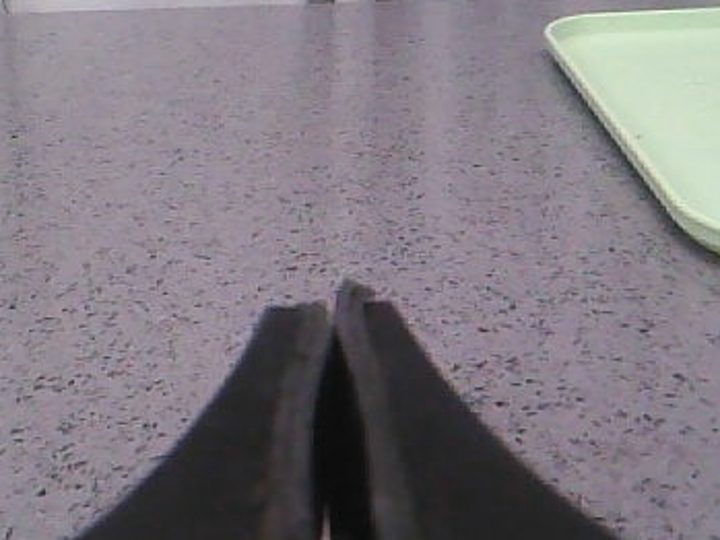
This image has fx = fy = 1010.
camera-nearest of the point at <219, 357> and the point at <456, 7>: point at <219, 357>
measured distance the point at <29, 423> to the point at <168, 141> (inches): 7.5
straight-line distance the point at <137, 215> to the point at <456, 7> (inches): 12.5
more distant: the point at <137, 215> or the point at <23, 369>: point at <137, 215>
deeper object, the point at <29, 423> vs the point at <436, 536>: point at <29, 423>
